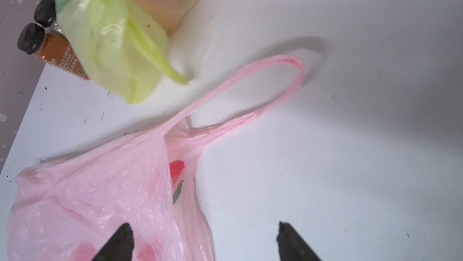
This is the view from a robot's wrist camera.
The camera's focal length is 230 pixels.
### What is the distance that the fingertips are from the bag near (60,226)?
approx. 331 millimetres

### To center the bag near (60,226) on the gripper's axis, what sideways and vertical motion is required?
210 millimetres left, then 204 millimetres down

